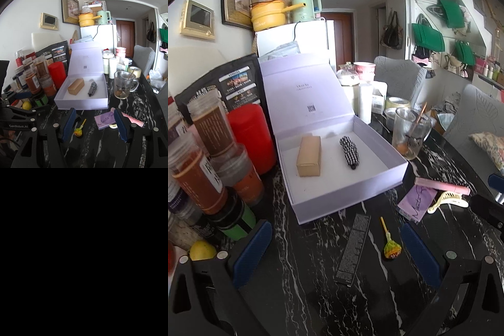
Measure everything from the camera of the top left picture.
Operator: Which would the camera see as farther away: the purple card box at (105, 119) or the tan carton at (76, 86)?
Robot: The tan carton
